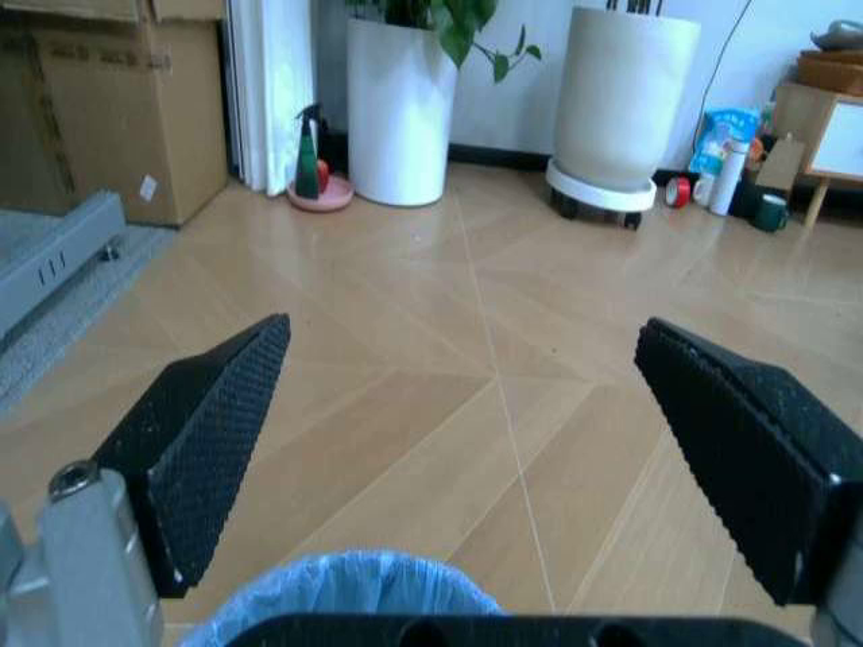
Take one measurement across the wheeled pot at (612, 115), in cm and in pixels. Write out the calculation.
True size ≈ 36.9 cm
Endpoints: (558, 105), (672, 126)
Size in the image = √((672 − 558)² + (126 − 105)²) = 116 px
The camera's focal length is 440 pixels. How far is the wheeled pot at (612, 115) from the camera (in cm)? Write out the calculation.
Depth = focal length × true size ÷ size in the image = 440 × 36.9 ÷ 116 = 140.0 cm
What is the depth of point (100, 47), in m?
0.988
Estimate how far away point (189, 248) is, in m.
1.105
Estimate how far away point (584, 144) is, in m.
1.461
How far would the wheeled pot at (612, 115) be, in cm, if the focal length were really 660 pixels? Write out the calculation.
Depth = focal length × true size ÷ size in the image = 660 × 36.9 ÷ 116 = 209.9 cm
